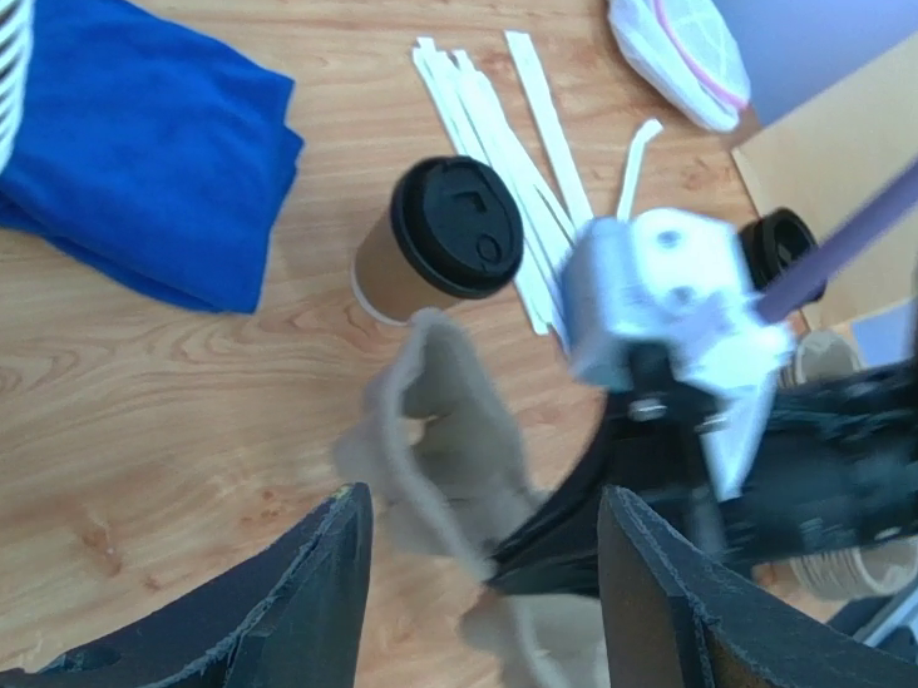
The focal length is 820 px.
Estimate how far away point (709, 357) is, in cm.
20.6
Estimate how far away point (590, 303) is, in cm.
20.1
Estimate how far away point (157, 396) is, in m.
0.445
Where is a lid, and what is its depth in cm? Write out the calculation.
Pixel: (457, 214)
Edge pixels: (419, 164), (498, 288)
Span in the image = sqrt((498 - 419)^2 + (288 - 164)^2) = 147 px
Physical span ≈ 8.4 cm
Depth = focal length * physical span / span in the image = 820 * 8.4 / 147 = 46.9 cm
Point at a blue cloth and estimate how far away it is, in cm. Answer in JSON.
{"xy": [151, 171], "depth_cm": 44.4}
